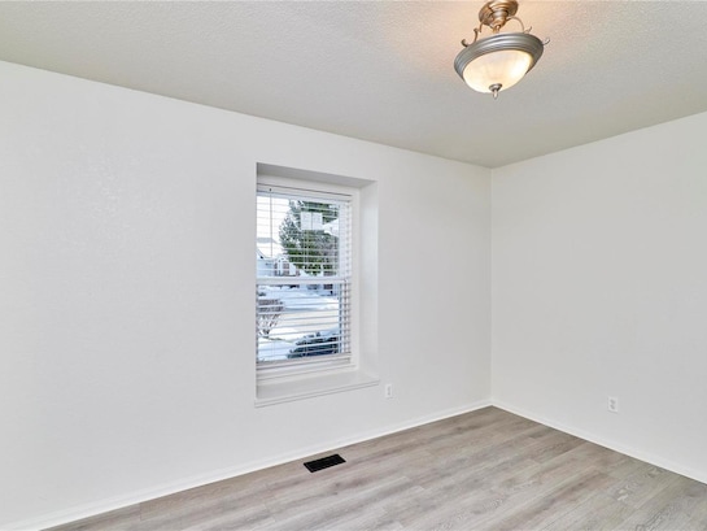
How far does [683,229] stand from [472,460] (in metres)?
2.23

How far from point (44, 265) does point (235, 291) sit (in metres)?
1.05

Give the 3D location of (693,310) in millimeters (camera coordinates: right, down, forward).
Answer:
(2350, 315, 2634)

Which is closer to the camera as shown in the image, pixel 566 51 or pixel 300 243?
pixel 566 51

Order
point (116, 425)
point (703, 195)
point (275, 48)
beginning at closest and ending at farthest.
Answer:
1. point (275, 48)
2. point (116, 425)
3. point (703, 195)

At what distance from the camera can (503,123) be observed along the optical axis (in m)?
2.72

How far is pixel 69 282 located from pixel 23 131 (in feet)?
2.74

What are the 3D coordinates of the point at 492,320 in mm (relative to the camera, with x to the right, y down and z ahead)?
(1468, 581, 3945)

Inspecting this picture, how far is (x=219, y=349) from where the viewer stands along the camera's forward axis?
2.40 metres

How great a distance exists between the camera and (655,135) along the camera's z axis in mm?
2795

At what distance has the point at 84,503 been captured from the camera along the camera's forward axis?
6.54 feet

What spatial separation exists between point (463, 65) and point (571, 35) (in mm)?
574

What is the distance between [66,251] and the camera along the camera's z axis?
1.97 metres

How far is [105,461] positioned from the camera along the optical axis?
2.05 meters

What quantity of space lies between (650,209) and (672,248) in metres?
0.33

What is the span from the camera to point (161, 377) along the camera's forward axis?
221cm

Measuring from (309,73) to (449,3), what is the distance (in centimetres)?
82

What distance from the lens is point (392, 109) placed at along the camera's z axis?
246 centimetres

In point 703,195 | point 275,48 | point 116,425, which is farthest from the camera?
point 703,195

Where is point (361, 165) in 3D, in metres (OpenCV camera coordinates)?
(0.06, -0.84, 3.05)

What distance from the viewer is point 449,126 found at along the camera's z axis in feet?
9.07

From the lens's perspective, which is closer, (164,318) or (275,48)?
(275,48)

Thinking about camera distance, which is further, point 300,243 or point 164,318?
point 300,243
